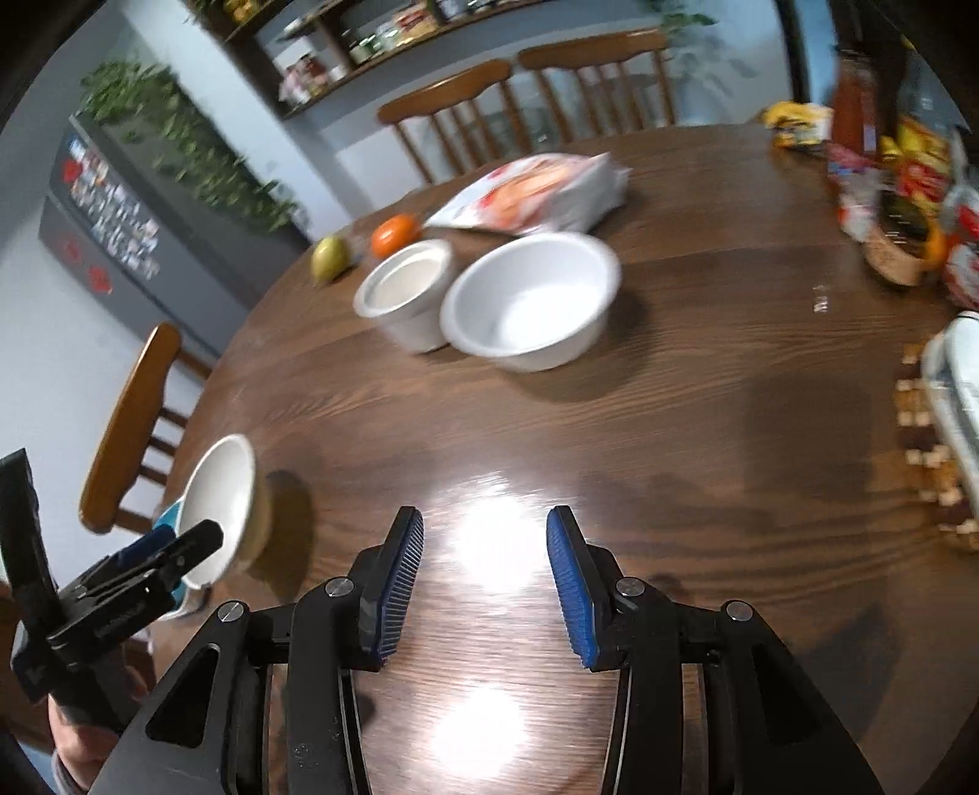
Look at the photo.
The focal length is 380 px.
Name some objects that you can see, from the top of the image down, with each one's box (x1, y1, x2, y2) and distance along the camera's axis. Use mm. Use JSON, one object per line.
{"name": "plastic food package", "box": [426, 153, 628, 236], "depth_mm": 271}
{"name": "orange fruit", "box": [371, 214, 421, 259], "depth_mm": 386}
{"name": "green pear", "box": [310, 236, 349, 284], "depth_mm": 453}

